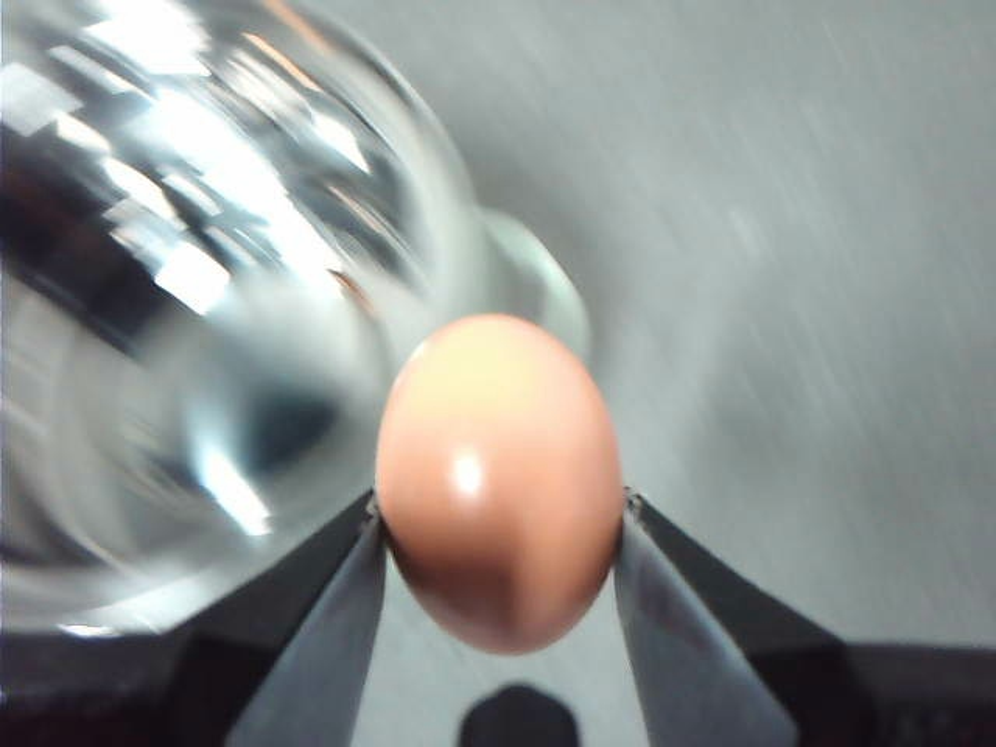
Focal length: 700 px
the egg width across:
39 millimeters
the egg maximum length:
56 millimeters
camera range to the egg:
104 millimeters
